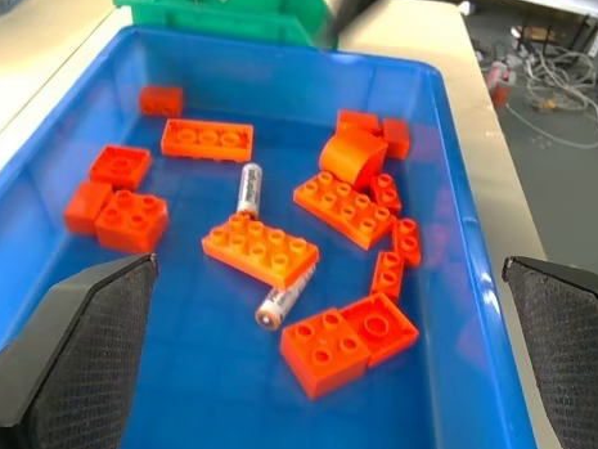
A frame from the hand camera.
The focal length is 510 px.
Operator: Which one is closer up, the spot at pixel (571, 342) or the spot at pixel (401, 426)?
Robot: the spot at pixel (571, 342)
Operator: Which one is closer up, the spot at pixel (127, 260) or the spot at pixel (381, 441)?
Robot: the spot at pixel (127, 260)
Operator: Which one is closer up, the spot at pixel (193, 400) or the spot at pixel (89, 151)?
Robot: the spot at pixel (193, 400)
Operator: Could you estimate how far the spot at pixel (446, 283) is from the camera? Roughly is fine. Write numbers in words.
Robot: twenty-three centimetres
